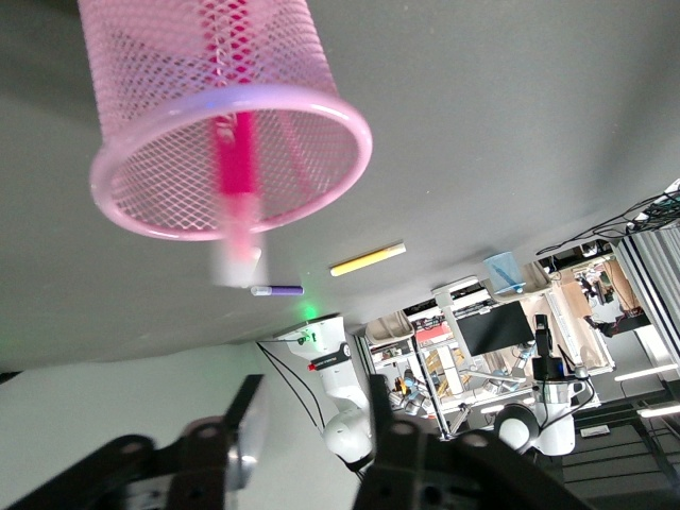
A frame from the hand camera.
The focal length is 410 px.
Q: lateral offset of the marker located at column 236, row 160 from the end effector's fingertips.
0.024 m left.
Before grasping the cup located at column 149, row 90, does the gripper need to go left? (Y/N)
Y.
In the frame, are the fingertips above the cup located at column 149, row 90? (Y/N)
N.
